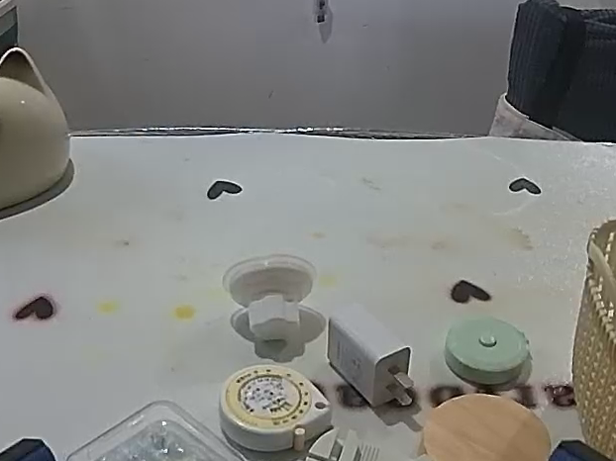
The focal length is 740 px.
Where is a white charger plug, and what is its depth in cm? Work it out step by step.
Pixel: (368, 352)
Endpoints: (328, 320), (411, 395)
Span in the image = sqrt((411 - 328)^2 + (395 - 320)^2) = 112 px
Real span: about 6.3 cm
Distance = focal length * real span / span in the image = 740 * 6.3 / 112 = 41.6 cm
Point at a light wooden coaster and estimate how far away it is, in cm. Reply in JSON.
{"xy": [487, 434], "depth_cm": 36.9}
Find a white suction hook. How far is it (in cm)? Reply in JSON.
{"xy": [269, 296], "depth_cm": 44.4}
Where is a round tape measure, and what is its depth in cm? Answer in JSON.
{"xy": [269, 407], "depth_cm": 38.6}
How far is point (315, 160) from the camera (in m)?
0.66
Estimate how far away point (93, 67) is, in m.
1.29
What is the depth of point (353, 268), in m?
0.52
